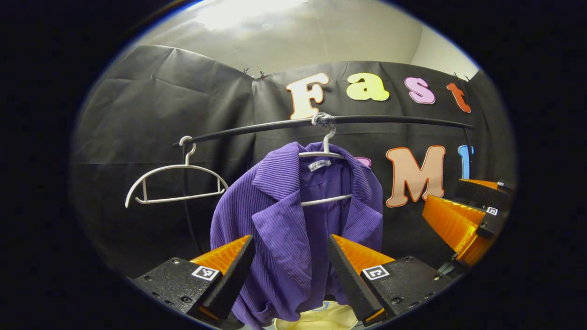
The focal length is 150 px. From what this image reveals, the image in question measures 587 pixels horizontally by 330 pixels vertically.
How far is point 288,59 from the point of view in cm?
100.0

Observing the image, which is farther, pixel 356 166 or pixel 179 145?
pixel 179 145

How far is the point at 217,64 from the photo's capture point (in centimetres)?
60.3

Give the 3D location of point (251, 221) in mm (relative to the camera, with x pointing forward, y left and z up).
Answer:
(164, 51, -77)

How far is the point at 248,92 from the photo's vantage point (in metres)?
0.876

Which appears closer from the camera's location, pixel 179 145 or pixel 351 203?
pixel 351 203

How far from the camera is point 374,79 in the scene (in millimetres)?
617

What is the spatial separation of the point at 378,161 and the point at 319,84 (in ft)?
1.873

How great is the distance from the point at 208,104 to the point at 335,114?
2.046 ft

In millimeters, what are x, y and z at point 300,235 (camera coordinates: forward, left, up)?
(160, -9, -94)

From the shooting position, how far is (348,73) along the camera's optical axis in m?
0.681

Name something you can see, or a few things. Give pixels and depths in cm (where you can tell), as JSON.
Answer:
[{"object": "black rail", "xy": [390, 120], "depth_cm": 24.6}, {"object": "pale yellow hamper", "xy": [320, 323]}, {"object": "jacket", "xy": [292, 227], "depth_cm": 15.8}, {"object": "white hanger", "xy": [326, 146]}, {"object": "empty hanger", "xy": [175, 184]}]

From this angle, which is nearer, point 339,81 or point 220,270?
point 220,270

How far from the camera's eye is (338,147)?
0.263 metres

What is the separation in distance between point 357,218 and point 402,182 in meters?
0.444

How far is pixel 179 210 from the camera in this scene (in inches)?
16.56

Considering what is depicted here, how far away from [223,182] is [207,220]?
23.4cm

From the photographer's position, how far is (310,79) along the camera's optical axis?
29.89 inches
